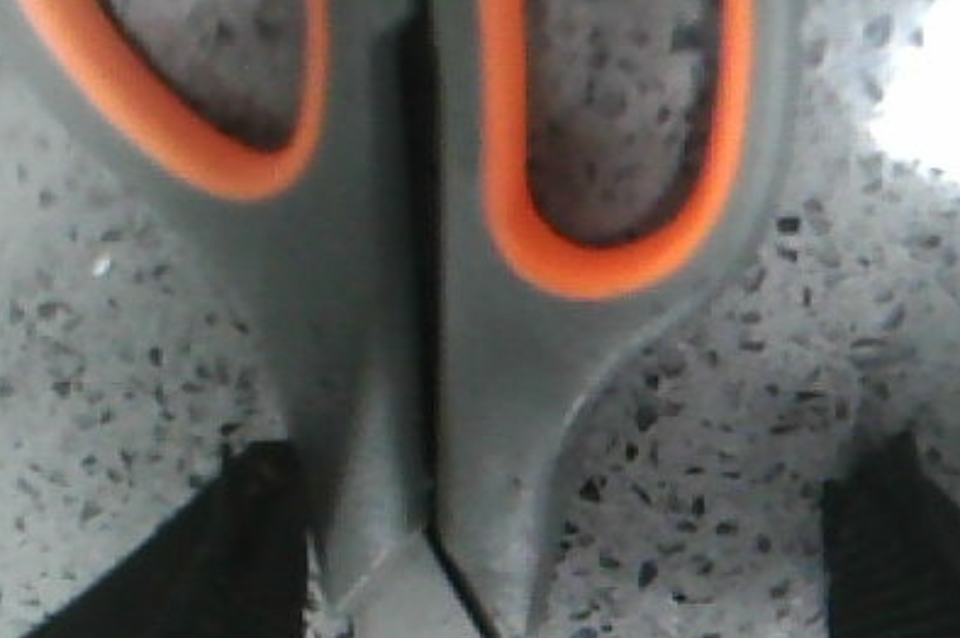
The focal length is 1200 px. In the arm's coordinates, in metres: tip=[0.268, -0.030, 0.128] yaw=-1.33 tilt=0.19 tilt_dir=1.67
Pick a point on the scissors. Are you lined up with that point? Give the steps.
Scissors: pixel (430, 454)
Spot straight below the gripper: (593, 480)
Error right in the image ≈ -0.015 m
Error up in the image ≈ 0.005 m
Image right, in the arm's axes = (cos(yaw), sin(yaw)) = (cos(-1.33), sin(-1.33)) = (0.238, -0.971)
Image up, in the arm's axes = (-sin(yaw), cos(yaw)) = (0.971, 0.238)
Move = error right × image right + error up × image up = -0.015 × (0.238, -0.971) + 0.005 × (0.971, 0.238) = (0.001, 0.016) m
Goal = tip + move = (0.268, -0.030) + (0.001, 0.016) = (0.269, -0.014) m
Length of the move = √(0.001² + 0.016²) = 0.016 m
Lined up (within 0.02 m)? 0.016 < 0.02, so yes
